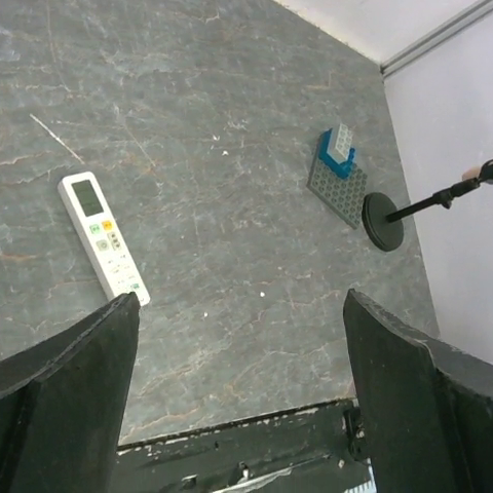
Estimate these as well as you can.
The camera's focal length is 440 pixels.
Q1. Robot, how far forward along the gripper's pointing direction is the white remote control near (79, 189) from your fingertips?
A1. roughly 251 mm

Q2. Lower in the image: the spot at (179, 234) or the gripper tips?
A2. the gripper tips

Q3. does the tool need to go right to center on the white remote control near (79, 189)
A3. no

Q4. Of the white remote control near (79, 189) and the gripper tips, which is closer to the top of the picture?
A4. the white remote control near (79, 189)

